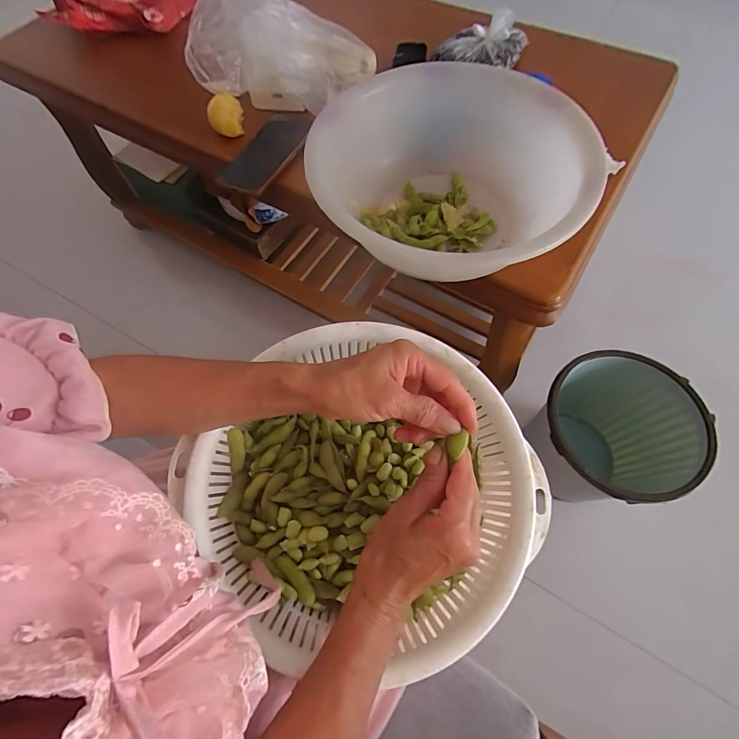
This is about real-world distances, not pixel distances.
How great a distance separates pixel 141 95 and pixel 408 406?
0.769 meters

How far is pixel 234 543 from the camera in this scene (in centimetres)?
32.6

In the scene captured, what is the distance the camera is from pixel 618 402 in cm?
73.2

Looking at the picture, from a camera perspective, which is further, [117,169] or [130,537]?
[117,169]

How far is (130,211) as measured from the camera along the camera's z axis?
1052mm

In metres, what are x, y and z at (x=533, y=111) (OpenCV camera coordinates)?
(0.204, -0.322, 0.486)

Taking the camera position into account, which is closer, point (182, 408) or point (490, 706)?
point (182, 408)

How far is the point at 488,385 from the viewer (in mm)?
336

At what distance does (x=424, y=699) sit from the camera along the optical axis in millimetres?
351

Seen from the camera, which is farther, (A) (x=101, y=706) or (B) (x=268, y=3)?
(B) (x=268, y=3)

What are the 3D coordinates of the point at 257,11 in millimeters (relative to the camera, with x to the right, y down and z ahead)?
(-151, -484, 527)

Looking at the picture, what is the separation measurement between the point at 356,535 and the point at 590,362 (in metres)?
0.511

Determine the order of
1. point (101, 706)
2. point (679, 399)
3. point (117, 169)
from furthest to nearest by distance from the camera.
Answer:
1. point (117, 169)
2. point (679, 399)
3. point (101, 706)

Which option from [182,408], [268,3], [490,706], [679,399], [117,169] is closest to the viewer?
[182,408]

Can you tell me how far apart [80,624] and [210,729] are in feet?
0.245

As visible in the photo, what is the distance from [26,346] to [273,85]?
0.540 m

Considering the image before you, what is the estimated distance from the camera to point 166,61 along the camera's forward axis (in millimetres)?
676

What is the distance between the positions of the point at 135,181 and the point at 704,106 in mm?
1500

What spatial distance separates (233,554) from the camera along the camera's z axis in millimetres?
317

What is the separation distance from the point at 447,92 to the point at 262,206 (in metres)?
0.511

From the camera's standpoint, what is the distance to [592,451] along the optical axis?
0.809 m

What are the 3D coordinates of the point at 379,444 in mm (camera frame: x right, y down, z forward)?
(9, 68, 354)

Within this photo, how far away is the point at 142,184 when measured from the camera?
96.8cm
